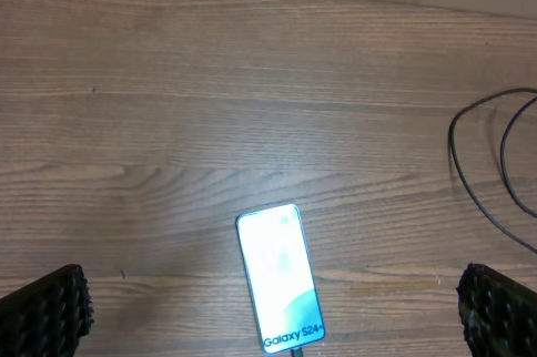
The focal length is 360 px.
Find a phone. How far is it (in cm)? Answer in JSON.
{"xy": [270, 230], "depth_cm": 42.5}
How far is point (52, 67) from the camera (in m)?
0.425
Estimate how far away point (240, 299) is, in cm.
41.3
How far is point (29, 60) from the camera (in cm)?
42.1
